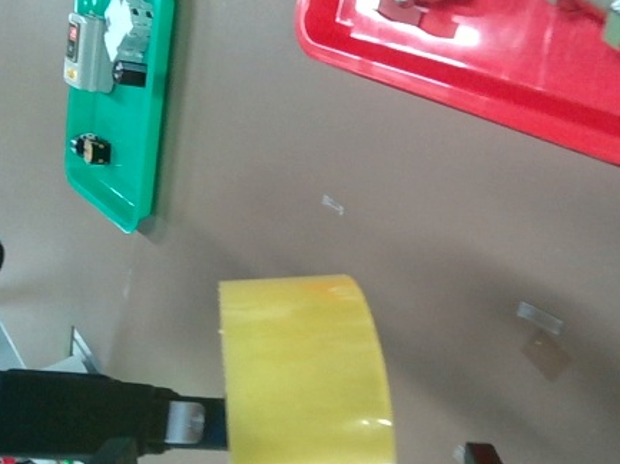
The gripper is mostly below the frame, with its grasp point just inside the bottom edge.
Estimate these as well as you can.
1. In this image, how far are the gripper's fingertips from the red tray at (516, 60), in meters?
0.299 meters
